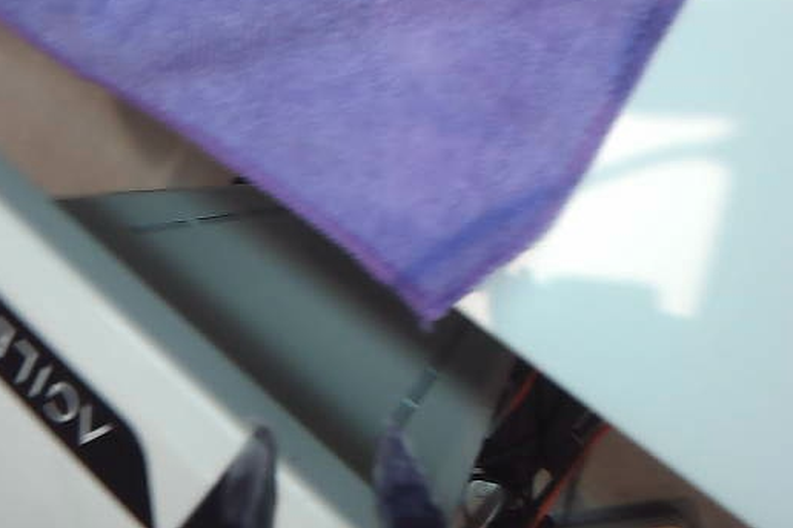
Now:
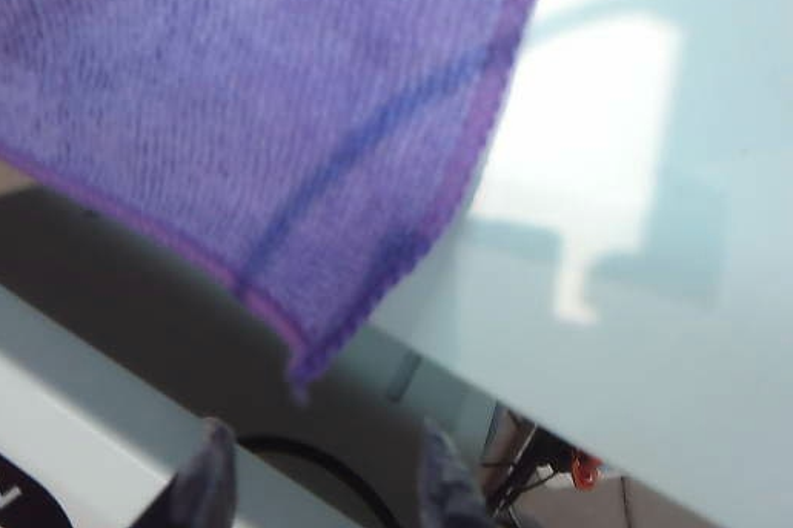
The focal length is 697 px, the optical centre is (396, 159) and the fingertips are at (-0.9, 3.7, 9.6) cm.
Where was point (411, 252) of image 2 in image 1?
[511, 250]
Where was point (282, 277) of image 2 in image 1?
[406, 255]
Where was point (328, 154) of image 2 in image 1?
[457, 175]
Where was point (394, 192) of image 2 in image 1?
[504, 207]
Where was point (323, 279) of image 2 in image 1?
[440, 260]
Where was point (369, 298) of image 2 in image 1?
[477, 274]
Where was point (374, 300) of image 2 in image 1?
[481, 275]
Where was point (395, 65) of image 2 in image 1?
[526, 119]
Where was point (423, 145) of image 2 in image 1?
[533, 176]
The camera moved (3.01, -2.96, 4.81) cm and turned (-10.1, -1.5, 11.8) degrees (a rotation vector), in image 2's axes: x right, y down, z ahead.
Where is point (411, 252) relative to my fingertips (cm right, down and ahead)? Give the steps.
Same point in image 1: (511, 250)
Lens distortion: small
With the camera's turn undone = (511, 250) rotated by (10.1, 1.5, -11.8) degrees = (533, 100)
Disparity in y = 100 - 252 = -152 px
Pixels from centre = 100 - 159 = -59 px
Depth = (focal length * move down - pixels from centre * move ahead) / disparity = (697 * (-2.96) - (-59) * 4.81) / (-152) = (-2063.12 - (-283.79)) / (-152) = -1779.33 / (-152) = 11.7 cm
Right of the camera = (x - centre x) * depth / focal length = (411 - 396) * 11.7 / 697 = 0.3 cm
Down from the camera = (y - centre y) * depth / focal length = (252 - 159) * 11.7 / 697 = 1.6 cm
Offset = (right, down, depth) - fingertips = (0.3, 1.6, 11.7) - (-0.9, 3.7, 9.6) = (1.2, -2.1, 2.1) cm
Between the fingers? no
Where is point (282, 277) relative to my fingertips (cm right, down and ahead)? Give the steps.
Same point in image 1: (406, 255)
Lens distortion: small
With the camera's turn undone = (406, 255) rotated by (10.1, 1.5, -11.8) degrees = (431, 126)
Disparity in y = 126 - 277 = -151 px
Pixels from centre = 126 - 159 = -33 px
Depth = (focal length * move down - pixels from centre * move ahead) / disparity = (697 * (-2.96) - (-33) * 4.81) / (-151) = (-2063.12 - (-158.73)) / (-151) = -1904.39 / (-151) = 12.6 cm
Right of the camera = (x - centre x) * depth / focal length = (282 - 396) * 12.6 / 697 = -2.1 cm
Down from the camera = (y - centre y) * depth / focal length = (277 - 159) * 12.6 / 697 = 2.1 cm
Offset = (right, down, depth) - fingertips = (-2.1, 2.1, 12.6) - (-0.9, 3.7, 9.6) = (-1.2, -1.6, 3.0) cm
Between the fingers? no
